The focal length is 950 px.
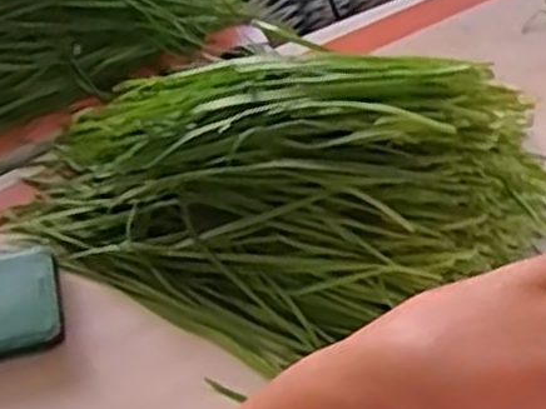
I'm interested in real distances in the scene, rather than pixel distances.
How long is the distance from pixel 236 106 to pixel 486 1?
34.2 centimetres

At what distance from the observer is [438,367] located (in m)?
0.218

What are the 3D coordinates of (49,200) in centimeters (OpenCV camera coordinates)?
(-14.7, -0.2, 62.2)

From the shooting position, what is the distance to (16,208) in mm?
624

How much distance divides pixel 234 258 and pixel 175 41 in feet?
0.954

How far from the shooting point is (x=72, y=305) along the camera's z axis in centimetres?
56.5

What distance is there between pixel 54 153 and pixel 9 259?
11.0 cm

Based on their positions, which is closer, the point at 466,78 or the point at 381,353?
the point at 381,353

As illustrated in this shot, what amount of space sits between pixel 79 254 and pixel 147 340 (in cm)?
7.6

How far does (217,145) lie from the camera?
0.539 meters

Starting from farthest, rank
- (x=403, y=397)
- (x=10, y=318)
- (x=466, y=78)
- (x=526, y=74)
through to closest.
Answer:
1. (x=526, y=74)
2. (x=10, y=318)
3. (x=466, y=78)
4. (x=403, y=397)

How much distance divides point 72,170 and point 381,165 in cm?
24.1

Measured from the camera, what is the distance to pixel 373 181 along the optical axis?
0.490 meters

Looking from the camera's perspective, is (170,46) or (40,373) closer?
(40,373)

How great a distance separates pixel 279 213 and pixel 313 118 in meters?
0.056

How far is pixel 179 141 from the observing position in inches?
21.94

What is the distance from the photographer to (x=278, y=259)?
0.522 metres

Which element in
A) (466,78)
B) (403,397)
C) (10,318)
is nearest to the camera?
(403,397)

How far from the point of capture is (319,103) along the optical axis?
0.503 metres

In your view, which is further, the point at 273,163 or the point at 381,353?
the point at 273,163

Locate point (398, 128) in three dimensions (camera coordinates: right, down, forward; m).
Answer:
(0.062, -0.038, 0.469)

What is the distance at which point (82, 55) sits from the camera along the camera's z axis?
0.728 m

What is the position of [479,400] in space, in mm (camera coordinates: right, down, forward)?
(46, 44, 211)
